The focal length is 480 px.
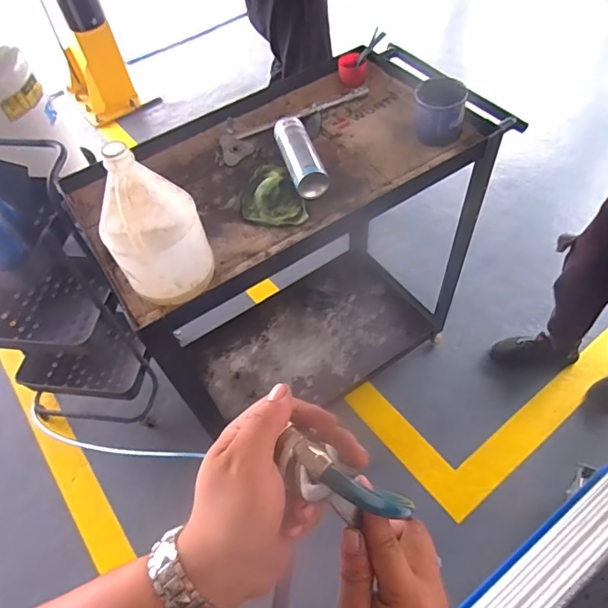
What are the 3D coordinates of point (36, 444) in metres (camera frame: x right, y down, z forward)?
(-0.858, 0.450, 1.526)

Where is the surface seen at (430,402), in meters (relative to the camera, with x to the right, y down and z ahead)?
(0.413, 0.320, 1.548)

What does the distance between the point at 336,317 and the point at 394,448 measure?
1.550 feet

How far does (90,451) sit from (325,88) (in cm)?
127.1

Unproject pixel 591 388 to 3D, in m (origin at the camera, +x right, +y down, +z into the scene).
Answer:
(0.885, 0.261, 1.464)

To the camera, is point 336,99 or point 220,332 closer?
point 336,99

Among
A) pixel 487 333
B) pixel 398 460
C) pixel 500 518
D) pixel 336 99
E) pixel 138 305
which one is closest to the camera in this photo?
pixel 138 305

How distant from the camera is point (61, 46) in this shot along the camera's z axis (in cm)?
232.7

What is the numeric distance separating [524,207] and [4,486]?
80.29 inches

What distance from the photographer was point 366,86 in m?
1.108

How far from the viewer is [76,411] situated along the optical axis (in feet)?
5.158

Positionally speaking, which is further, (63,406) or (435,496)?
(63,406)

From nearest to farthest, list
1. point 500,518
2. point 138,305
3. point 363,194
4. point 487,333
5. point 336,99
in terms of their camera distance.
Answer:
point 138,305 < point 363,194 < point 336,99 < point 500,518 < point 487,333

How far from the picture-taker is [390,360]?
4.985 ft

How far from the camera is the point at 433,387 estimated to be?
5.135 ft

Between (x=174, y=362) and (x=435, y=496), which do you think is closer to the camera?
(x=435, y=496)

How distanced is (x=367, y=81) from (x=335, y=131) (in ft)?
0.574

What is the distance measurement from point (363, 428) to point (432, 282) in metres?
0.683

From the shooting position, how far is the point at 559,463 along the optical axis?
1.342m

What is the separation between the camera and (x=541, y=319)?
1.663m

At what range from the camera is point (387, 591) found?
1.019ft

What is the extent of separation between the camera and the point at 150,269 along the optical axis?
718 mm

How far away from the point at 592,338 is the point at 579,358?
0.263 ft
